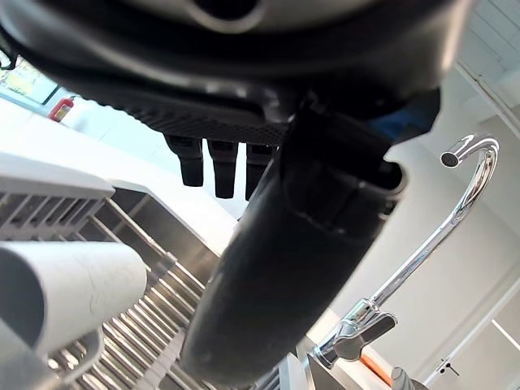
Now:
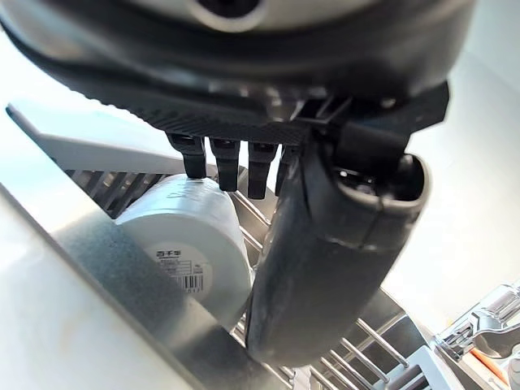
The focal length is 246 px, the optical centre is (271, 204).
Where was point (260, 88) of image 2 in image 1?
on the gripper
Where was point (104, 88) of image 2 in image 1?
on the gripper
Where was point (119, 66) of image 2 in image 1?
on the gripper
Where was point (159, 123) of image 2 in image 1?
on the gripper
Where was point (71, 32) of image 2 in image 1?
on the gripper
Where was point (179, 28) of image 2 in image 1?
on the gripper
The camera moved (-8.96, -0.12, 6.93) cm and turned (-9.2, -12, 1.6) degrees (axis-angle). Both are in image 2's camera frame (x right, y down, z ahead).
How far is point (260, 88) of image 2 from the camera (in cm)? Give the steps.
Match in image 1: it moves with the camera, so can't triangulate
Depth ≈ 4.9 cm
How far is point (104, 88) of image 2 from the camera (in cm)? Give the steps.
Match in image 1: it moves with the camera, so can't triangulate
Depth ≈ 5.2 cm
